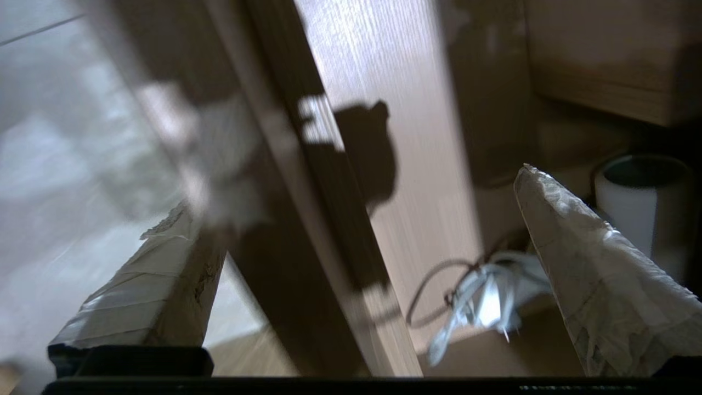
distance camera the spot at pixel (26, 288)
Roughly 23.2 inches.
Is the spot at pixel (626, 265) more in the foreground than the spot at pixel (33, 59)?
Yes.
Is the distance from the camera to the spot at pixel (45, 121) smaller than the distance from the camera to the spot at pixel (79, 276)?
Yes.
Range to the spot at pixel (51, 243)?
Roughly 22.4 inches.
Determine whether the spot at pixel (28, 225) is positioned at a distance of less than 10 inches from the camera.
No.
